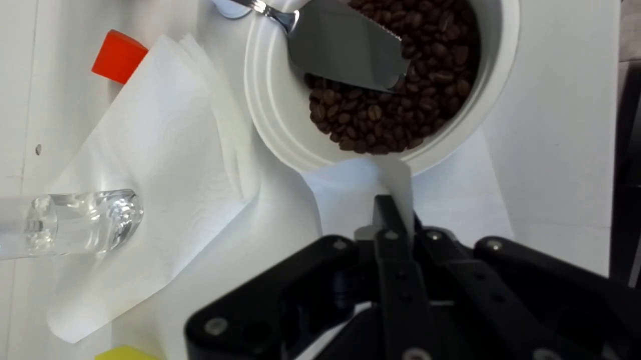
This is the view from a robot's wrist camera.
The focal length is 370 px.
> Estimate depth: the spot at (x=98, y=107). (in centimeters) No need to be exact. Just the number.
39
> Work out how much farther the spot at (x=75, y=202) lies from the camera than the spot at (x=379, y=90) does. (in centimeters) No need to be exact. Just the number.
9
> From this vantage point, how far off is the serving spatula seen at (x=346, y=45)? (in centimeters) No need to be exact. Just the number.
24
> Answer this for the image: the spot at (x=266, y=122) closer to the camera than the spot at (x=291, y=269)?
No.
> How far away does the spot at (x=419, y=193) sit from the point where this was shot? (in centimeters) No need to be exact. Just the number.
23
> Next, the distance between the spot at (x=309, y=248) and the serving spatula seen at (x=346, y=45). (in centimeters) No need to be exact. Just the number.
16
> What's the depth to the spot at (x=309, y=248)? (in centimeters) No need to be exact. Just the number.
12
